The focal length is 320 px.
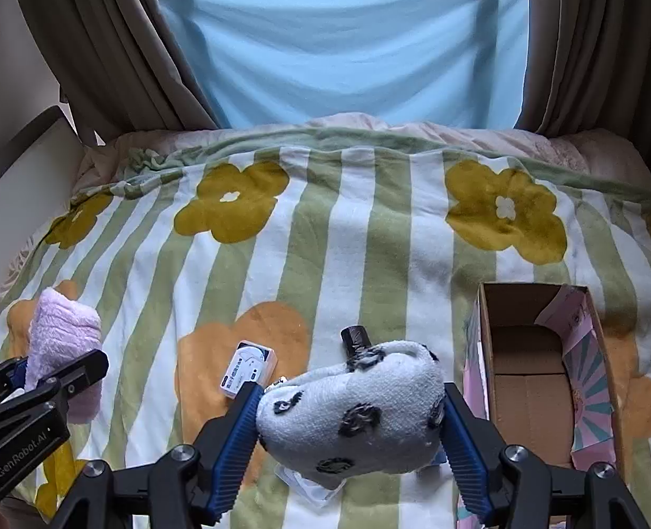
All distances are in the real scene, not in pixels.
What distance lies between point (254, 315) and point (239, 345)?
0.221 feet

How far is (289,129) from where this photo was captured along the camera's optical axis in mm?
760

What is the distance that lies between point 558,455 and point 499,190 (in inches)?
18.92

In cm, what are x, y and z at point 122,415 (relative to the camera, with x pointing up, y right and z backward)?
(-22.9, -33.6, -40.2)

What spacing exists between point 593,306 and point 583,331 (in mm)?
39

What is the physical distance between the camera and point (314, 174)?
65.7 cm

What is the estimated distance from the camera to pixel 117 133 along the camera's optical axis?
91.7cm

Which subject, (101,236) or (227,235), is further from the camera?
(101,236)

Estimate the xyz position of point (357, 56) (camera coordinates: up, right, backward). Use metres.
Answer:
(0.661, 0.088, -0.859)

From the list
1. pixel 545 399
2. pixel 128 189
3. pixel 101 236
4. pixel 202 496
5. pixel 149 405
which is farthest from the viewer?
pixel 128 189

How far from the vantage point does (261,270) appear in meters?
0.543

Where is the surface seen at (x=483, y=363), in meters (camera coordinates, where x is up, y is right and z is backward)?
(-0.108, 0.177, -0.318)

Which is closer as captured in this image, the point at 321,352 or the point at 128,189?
the point at 321,352

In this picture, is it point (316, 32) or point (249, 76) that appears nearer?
point (316, 32)

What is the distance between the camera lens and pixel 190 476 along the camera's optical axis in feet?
0.203

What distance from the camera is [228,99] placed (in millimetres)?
939

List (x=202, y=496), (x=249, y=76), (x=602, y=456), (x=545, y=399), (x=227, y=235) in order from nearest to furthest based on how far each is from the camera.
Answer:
(x=202, y=496) → (x=602, y=456) → (x=545, y=399) → (x=227, y=235) → (x=249, y=76)

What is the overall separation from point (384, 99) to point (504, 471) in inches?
42.75

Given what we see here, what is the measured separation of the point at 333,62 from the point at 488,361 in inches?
37.55

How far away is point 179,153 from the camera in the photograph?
81.9 cm

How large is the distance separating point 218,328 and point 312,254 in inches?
7.83

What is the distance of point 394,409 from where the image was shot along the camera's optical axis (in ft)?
0.295

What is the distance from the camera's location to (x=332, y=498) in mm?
320
